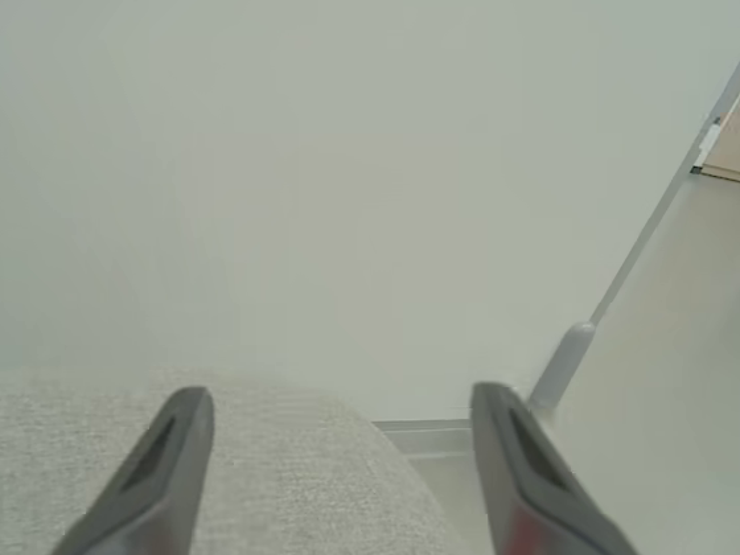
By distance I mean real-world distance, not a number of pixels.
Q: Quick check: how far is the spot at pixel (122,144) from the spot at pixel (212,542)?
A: I'd say 0.33m.
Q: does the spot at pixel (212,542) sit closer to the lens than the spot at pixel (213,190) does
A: Yes
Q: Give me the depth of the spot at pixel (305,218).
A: It's roughly 0.54m from the lens.
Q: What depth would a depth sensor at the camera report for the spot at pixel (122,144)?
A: I'd say 0.46m.
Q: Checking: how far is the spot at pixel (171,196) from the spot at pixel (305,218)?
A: ~0.11m
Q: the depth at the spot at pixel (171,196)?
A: I'd estimate 0.49m.
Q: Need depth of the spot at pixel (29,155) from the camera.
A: Somewhere near 0.44m.
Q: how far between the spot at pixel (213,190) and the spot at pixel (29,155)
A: 0.13m or so.
